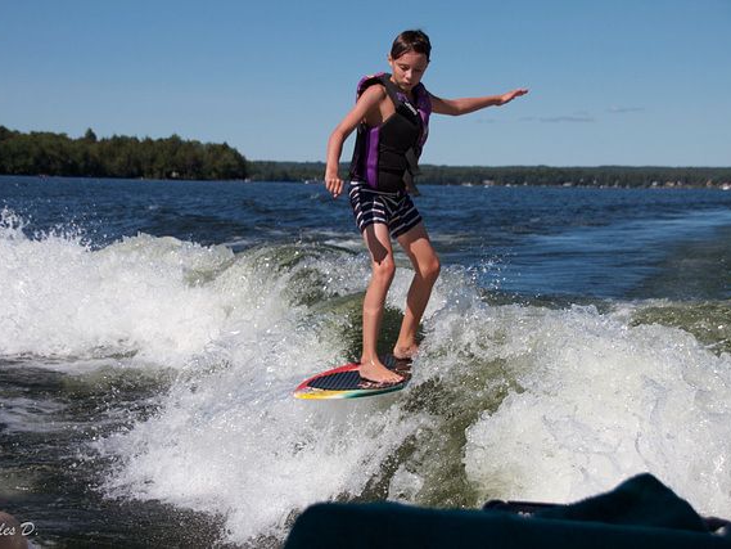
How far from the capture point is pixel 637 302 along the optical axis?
7732 mm

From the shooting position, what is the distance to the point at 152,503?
13.3ft

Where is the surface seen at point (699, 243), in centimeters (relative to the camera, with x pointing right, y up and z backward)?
(712, 66, -1418)

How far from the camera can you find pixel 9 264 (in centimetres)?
1012

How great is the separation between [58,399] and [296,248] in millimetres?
4630

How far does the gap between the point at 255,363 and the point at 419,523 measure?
177 inches

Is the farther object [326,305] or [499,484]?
[326,305]

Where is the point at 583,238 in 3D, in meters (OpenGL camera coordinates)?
(5.68, 0.94, -17.25)

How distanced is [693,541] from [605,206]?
36.0 m

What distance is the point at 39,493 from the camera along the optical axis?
4.10 meters

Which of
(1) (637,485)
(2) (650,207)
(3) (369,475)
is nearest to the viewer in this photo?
(1) (637,485)

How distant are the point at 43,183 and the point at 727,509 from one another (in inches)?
2890

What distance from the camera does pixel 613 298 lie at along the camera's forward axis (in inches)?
325

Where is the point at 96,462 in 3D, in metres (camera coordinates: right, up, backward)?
(-1.86, -1.30, -4.55)

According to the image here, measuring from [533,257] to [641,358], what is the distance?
362 inches

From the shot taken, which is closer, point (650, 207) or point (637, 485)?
point (637, 485)

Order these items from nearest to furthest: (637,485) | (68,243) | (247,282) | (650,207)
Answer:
(637,485), (247,282), (68,243), (650,207)

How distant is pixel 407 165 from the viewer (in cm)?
466

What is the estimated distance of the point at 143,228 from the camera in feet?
63.8

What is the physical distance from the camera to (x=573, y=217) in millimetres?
25573

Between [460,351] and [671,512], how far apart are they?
12.1 ft

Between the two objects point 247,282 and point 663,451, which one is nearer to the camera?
point 663,451

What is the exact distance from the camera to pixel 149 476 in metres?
4.39
